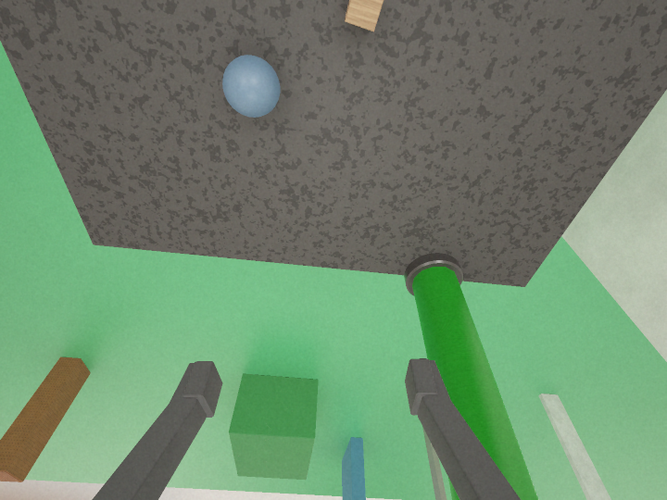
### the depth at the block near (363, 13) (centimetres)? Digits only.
29.5

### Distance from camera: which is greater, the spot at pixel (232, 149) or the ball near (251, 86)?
spot at pixel (232, 149)

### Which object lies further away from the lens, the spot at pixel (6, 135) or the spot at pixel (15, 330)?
spot at pixel (15, 330)

